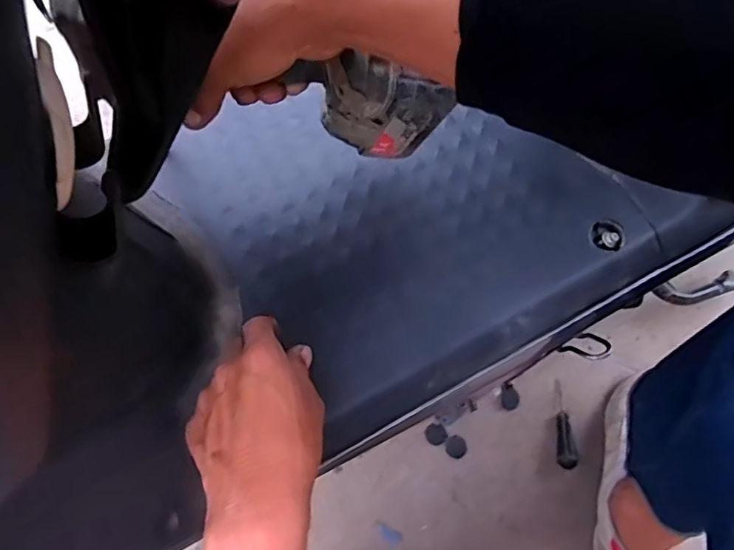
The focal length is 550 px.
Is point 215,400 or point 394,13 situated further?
point 215,400

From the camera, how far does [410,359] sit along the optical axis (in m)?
0.47

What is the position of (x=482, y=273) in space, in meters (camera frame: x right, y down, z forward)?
(0.102, -0.001, 0.496)

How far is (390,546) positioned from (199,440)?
47.9cm

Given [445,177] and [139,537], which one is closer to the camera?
[139,537]

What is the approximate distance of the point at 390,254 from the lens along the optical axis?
492 millimetres

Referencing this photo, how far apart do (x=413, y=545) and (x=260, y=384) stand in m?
0.50

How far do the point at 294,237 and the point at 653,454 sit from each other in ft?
1.49

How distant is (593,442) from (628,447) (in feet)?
0.38

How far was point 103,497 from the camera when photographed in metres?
0.33

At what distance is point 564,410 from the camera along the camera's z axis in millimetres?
807

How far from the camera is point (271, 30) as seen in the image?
29.2cm

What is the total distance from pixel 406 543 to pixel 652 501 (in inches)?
11.89

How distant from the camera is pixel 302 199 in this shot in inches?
20.01

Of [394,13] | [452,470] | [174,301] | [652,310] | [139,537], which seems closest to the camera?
[394,13]

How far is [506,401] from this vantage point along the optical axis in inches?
31.52

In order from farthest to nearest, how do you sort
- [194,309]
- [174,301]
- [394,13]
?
[194,309]
[174,301]
[394,13]

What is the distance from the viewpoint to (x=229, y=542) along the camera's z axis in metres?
0.30

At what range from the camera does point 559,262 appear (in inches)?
19.75

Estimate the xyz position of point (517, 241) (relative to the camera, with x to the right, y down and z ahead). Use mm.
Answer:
(135, -30, 503)

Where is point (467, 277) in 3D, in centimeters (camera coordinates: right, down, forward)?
(8.8, 0.2, 49.3)

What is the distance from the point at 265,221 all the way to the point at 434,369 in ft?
0.65

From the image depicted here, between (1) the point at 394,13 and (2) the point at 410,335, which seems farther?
(2) the point at 410,335
